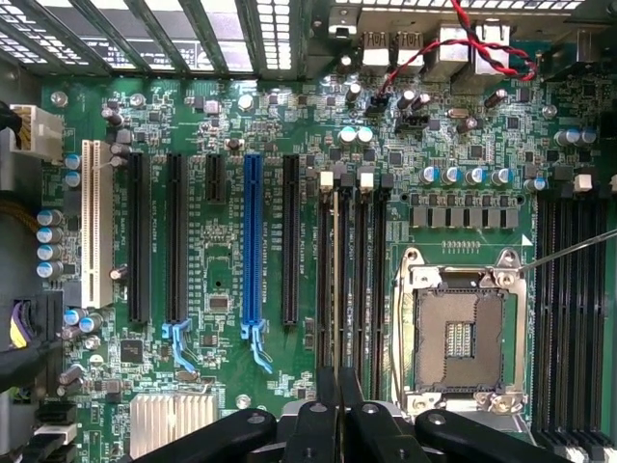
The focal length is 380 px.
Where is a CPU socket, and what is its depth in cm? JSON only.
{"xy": [461, 333], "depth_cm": 21.5}
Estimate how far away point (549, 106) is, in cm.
21.4
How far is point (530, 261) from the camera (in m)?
0.217
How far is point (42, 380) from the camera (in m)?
0.192
